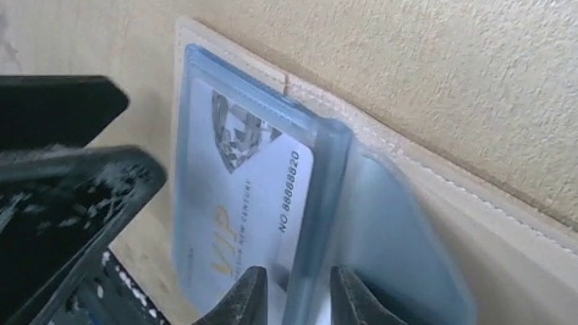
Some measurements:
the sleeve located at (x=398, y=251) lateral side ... right
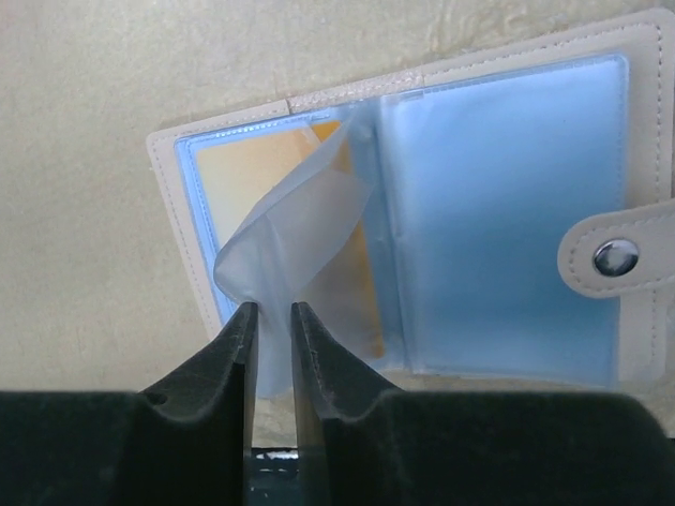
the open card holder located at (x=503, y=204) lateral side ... right
